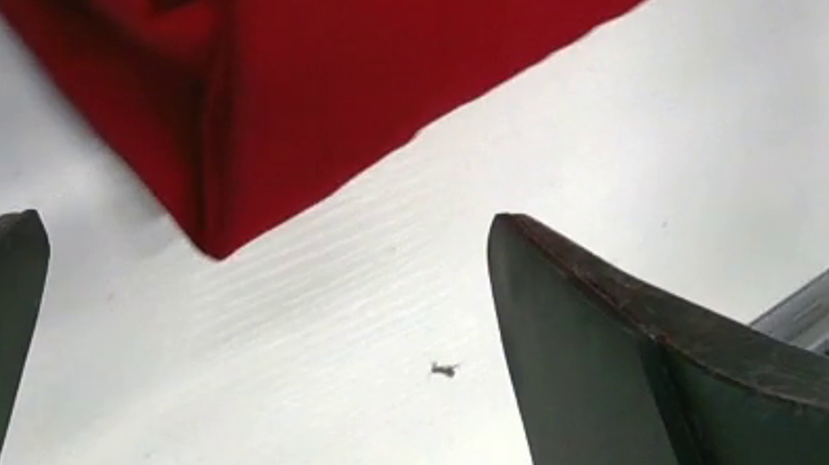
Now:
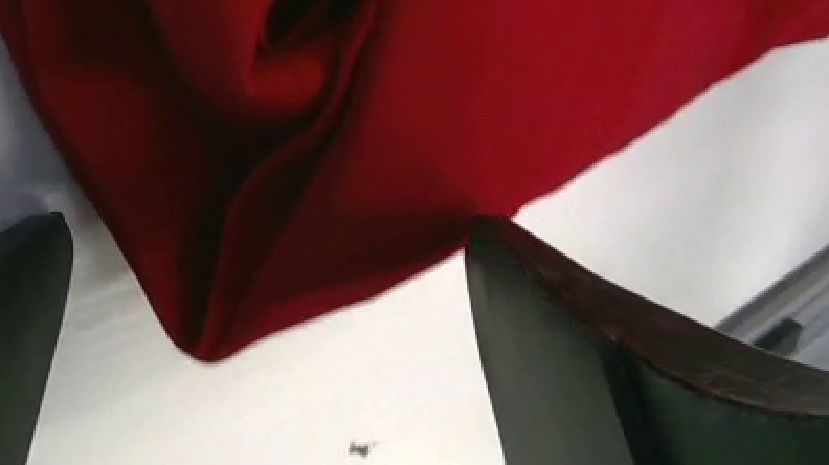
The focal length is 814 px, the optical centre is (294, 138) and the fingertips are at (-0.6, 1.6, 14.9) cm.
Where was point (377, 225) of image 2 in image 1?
[324, 125]
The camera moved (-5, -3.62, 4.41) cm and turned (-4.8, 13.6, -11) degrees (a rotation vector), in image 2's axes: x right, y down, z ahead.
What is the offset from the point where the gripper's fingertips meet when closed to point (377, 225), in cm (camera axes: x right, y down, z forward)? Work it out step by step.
Match in image 1: (324, 125)
Lens distortion: small
Without the rotation = (324, 125) rotated by (4.8, -13.6, 11) degrees = (138, 43)
Parallax in x = 138 - 377 = -239 px
Pixels from centre = 138 - 294 = -156 px
Depth = (focal length · move right - pixels from centre · move ahead) / parallax = (814 · (-5) - (-156) · 4.41) / (-239) = (-4070 - (-687.96)) / (-239) = -3382.04 / (-239) = 14.2 cm
Right of the camera = (x - centre x) · depth / focal length = (377 - 294) · 14.2 / 814 = 1.4 cm
Down from the camera = (y - centre y) · depth / focal length = (225 - 138) · 14.2 / 814 = 1.5 cm
Offset = (right, down, depth) - fingertips = (1.4, 1.5, 14.2) - (-0.6, 1.6, 14.9) = (2.0, -0.1, -0.7) cm
Is that point where the fingertips would close? maybe
